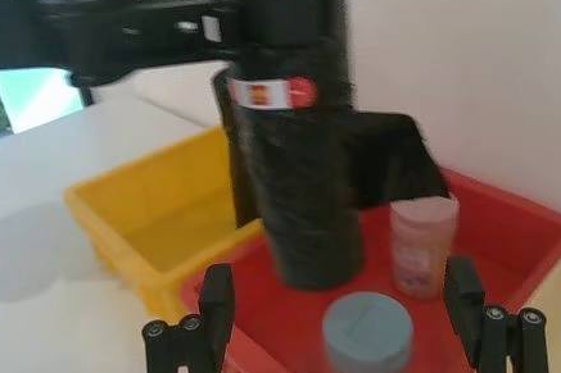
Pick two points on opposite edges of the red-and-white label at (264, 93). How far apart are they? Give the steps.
Actual size ≈ 3.1 cm
Edge pixels: (233, 95), (316, 92)
Size in pixels = √((316 − 233)² + (95 − 92)²) = 83 px
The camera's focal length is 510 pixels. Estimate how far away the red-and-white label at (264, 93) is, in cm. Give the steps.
Depth = focal length × actual size ÷ size in pixels = 510 × 3.1 ÷ 83 = 19.0 cm
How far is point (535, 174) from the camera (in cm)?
40.8
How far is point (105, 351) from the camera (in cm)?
37.9
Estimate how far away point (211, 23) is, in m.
0.16
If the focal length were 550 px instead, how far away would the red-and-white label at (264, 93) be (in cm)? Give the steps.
Depth = focal length × actual size ÷ size in pixels = 550 × 3.1 ÷ 83 = 20.5 cm
